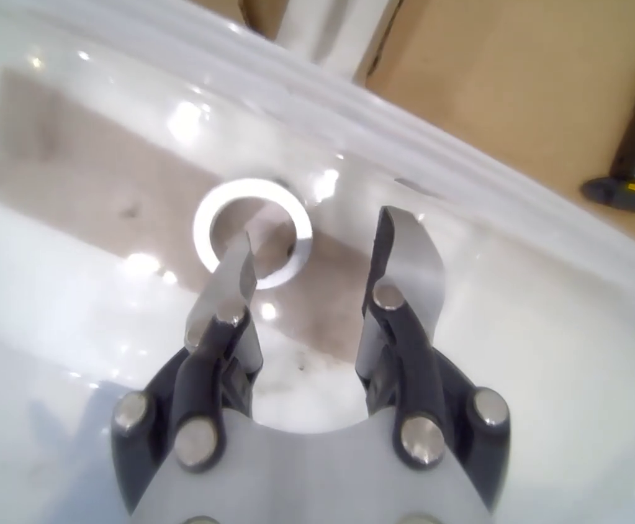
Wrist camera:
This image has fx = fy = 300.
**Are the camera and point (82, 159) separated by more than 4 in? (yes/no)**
Yes

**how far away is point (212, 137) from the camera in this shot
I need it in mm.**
~123 mm

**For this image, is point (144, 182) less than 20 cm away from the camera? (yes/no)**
Yes

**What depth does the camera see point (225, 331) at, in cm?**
~8.1 cm

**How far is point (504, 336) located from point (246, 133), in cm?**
~18.9 cm

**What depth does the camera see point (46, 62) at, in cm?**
~10.5 cm

